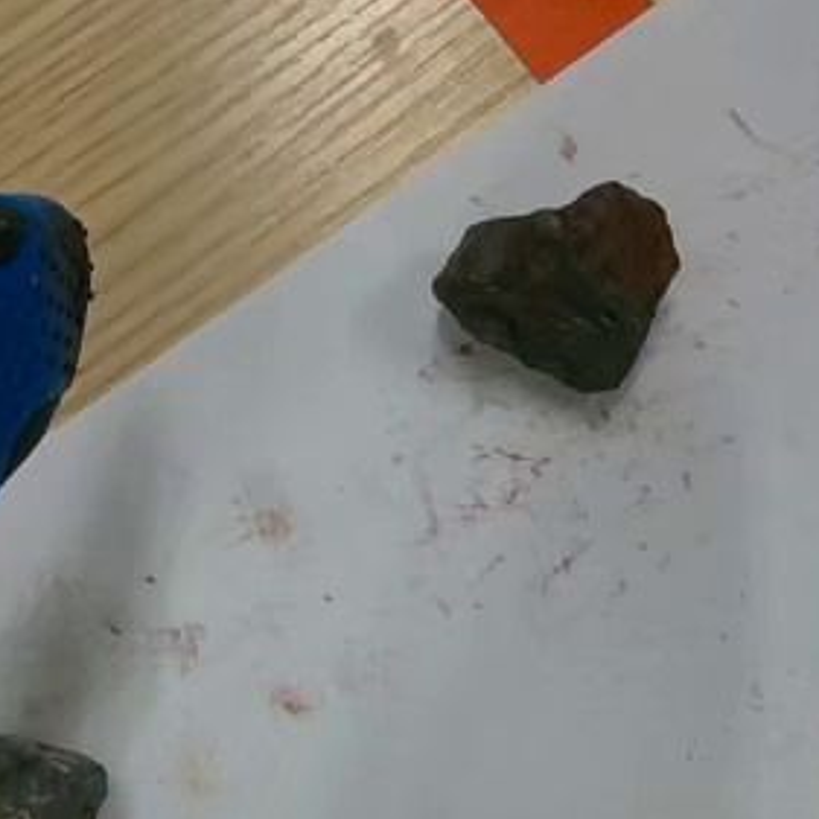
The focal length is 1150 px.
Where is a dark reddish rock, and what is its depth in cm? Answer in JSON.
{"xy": [561, 281], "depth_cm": 13.2}
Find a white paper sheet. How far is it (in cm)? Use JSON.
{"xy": [817, 633], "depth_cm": 13.9}
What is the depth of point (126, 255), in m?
0.150
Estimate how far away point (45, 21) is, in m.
0.158
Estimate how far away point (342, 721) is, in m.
0.136
